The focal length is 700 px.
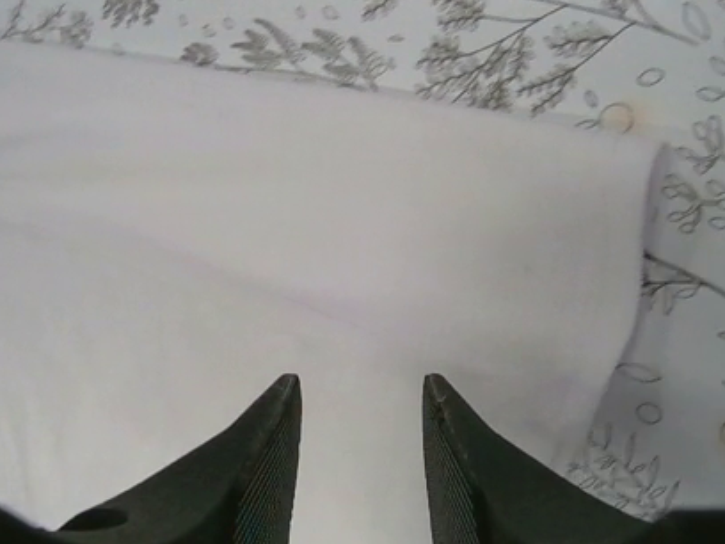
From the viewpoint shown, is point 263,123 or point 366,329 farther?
point 263,123

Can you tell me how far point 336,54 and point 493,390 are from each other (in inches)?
4.92

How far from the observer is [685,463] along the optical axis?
18.3 cm

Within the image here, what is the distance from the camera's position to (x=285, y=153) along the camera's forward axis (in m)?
0.254

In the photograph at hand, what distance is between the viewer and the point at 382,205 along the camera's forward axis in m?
0.233

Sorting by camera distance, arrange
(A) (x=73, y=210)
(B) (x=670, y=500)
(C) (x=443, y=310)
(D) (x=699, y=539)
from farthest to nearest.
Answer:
(A) (x=73, y=210), (C) (x=443, y=310), (B) (x=670, y=500), (D) (x=699, y=539)

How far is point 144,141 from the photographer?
0.294 metres

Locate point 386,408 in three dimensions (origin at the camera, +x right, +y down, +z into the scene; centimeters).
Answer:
(0.8, 4.5, 23.1)

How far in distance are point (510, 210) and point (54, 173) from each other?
0.222 m

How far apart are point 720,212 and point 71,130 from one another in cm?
26.9

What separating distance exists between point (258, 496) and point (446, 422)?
0.036m

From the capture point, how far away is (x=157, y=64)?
0.290m

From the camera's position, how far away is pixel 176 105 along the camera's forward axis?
284mm

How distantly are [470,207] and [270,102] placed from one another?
0.089 m

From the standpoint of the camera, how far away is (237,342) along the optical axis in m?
0.266

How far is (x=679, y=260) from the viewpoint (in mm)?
184

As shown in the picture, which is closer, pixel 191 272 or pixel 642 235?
pixel 642 235

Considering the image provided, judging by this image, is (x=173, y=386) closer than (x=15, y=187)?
Yes

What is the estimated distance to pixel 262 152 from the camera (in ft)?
0.853

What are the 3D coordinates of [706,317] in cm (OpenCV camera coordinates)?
(9.0, 1.2, 18.1)

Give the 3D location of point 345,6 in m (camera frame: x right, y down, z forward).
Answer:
(-0.006, -0.090, 0.241)

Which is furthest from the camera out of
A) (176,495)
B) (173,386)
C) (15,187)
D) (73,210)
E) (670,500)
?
(15,187)
